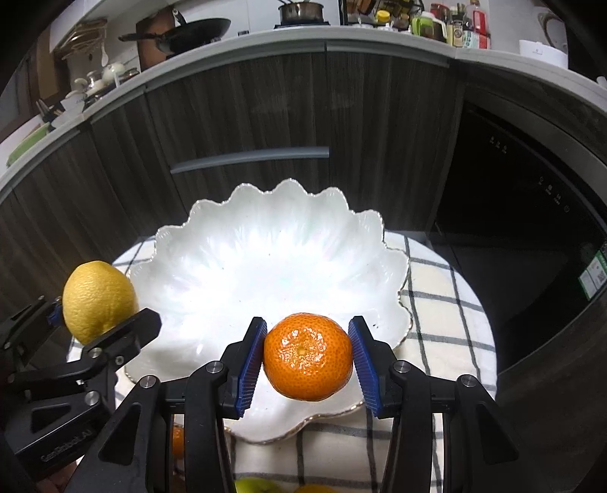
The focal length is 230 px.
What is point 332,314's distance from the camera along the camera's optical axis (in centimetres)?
23.5

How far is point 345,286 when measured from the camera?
9.77 inches

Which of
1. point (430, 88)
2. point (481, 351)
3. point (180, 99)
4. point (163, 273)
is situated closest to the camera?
point (481, 351)

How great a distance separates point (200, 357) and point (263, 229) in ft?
0.584

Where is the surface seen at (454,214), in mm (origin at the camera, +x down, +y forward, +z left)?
(-153, 643, -479)

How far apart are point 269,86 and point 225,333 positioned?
645 millimetres

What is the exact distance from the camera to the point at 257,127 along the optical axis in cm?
62.5

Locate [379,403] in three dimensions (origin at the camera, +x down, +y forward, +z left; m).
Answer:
(0.046, 0.063, -0.023)

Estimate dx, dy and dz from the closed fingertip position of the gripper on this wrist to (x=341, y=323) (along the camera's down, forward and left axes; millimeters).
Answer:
(24, 93, -33)

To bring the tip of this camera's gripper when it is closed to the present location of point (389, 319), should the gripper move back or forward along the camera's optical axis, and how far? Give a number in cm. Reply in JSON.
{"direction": "forward", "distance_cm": 5.0}

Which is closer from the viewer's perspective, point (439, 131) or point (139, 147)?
point (439, 131)

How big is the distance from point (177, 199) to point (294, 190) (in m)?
0.768

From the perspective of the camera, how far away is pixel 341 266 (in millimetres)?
260

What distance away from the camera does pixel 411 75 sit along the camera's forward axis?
1.479 ft

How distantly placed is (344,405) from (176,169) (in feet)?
2.951

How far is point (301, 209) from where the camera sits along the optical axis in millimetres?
292

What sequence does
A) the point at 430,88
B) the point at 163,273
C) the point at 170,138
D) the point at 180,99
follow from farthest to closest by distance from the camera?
1. the point at 170,138
2. the point at 180,99
3. the point at 430,88
4. the point at 163,273

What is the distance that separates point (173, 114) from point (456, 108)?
2.938ft

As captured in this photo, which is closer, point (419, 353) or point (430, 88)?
point (419, 353)

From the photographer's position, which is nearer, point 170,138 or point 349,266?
point 349,266

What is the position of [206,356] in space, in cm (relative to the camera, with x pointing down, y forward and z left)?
(9.6, 20.7, 10.2)

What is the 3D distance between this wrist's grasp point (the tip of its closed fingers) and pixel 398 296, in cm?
9.1

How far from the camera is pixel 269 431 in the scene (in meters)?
0.122

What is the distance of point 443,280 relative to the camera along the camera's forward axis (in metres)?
0.257

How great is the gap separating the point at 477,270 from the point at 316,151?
59.6 centimetres

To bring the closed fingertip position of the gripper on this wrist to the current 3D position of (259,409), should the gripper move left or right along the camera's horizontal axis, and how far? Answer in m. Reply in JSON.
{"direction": "left", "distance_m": 0.041}

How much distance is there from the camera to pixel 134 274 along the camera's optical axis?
0.211 metres
